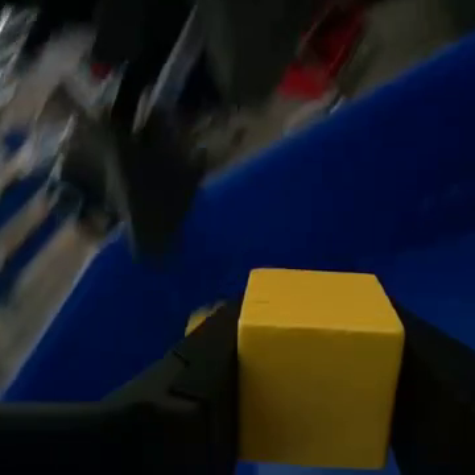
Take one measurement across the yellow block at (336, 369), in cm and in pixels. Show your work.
True size ≈ 2.9 cm
Opposite edges: (240, 364), (397, 373)
Size in pixels = √((397 - 240)² + (373 - 364)²) = 157 px
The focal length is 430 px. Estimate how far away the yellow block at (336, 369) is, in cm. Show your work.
Depth = focal length · true size / size in pixels = 430 · 2.9 / 157 = 7.9 cm
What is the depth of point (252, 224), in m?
0.53
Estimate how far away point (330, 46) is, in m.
3.09
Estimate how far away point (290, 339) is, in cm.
7.7
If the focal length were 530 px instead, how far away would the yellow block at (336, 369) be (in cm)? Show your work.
Depth = focal length · true size / size in pixels = 530 · 2.9 / 157 = 9.8 cm
